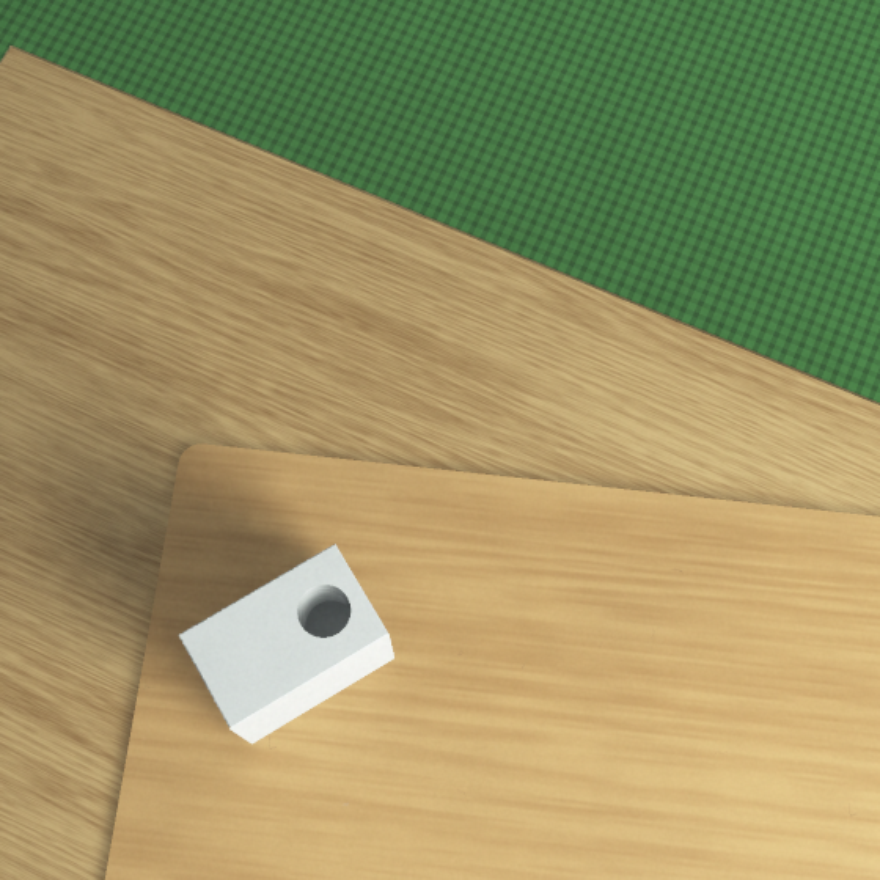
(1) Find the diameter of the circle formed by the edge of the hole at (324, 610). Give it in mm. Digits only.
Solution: 19
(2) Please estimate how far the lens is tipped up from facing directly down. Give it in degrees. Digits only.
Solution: 17
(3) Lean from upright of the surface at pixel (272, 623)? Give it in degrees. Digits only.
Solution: 90
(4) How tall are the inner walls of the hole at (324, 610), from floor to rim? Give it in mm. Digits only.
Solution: 30
